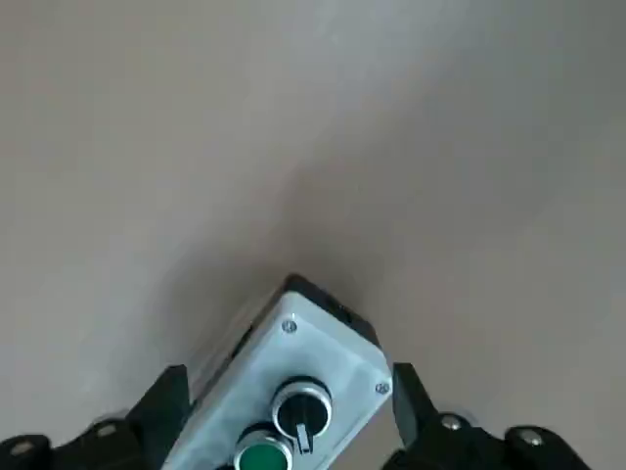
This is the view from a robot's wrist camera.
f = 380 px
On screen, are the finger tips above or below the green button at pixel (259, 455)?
In the picture, the finger tips are above the green button at pixel (259, 455).
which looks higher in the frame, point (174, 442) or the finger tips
The finger tips are higher in the frame.
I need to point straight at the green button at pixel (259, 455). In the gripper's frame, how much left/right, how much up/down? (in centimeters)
Move the gripper 1.8 centimeters left and 5.2 centimeters down.
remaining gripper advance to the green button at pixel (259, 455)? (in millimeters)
Approx. 18 millimeters.
